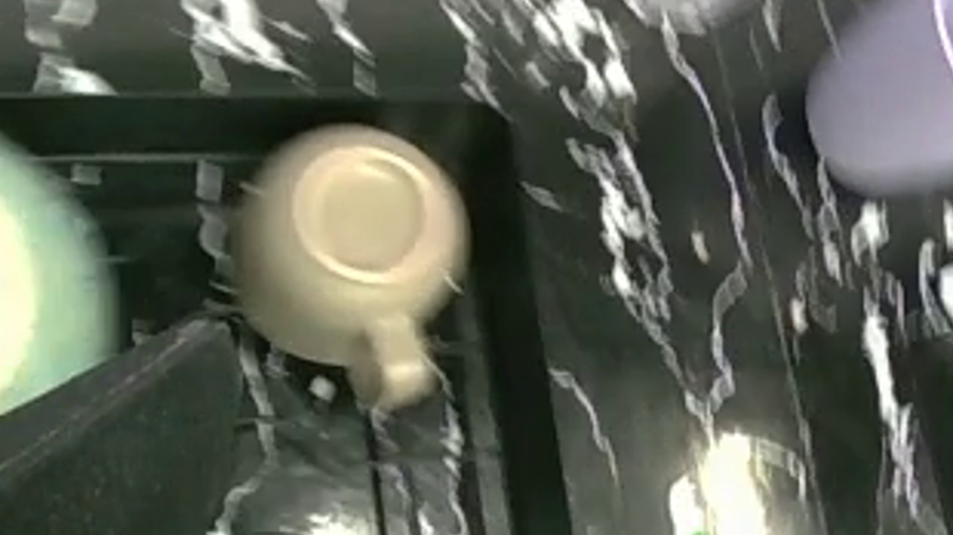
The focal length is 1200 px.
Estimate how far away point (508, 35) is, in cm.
45.9
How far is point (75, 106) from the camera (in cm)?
32.9
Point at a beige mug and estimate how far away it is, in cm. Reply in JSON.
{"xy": [351, 222], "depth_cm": 33.4}
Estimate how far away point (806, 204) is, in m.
0.491
